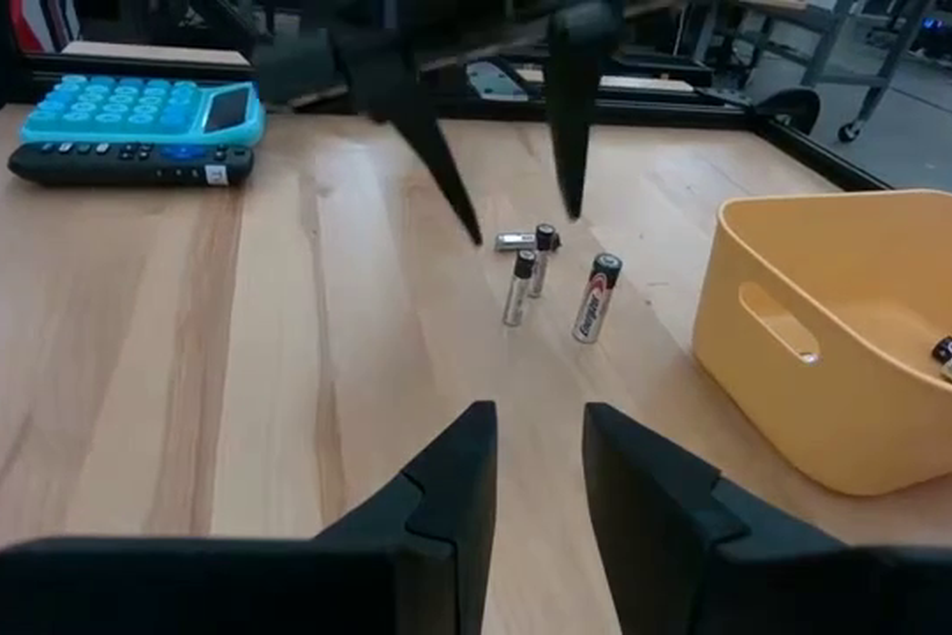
Which side of centre, left or right, is the only one the yellow bin at pixel column 850, row 276 is absent from?
Answer: Left.
If only the battery at pixel column 609, row 263 can be moved, which way, left or right, should it go in the camera image to line up with the gripper?
Answer: Left.
